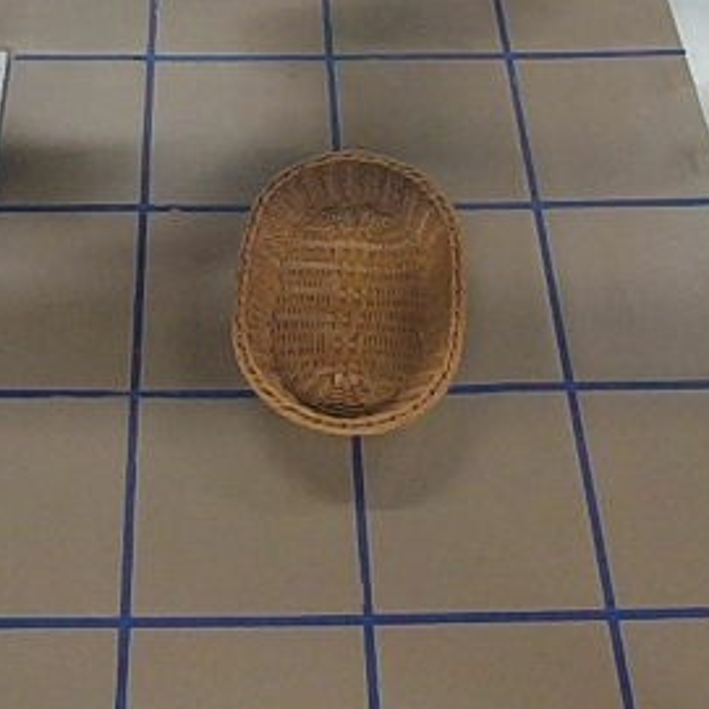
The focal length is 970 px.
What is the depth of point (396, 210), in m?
1.15
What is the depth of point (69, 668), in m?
0.93
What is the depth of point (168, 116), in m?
1.25
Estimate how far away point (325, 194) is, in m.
1.16
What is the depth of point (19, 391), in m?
1.07
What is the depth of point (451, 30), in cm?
131.6
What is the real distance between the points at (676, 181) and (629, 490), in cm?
40.7
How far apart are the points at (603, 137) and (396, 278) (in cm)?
35.4
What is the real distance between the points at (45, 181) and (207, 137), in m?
0.21
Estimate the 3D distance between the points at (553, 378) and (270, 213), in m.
0.36
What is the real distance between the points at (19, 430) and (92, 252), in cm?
22.9
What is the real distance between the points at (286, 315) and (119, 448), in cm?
23.7
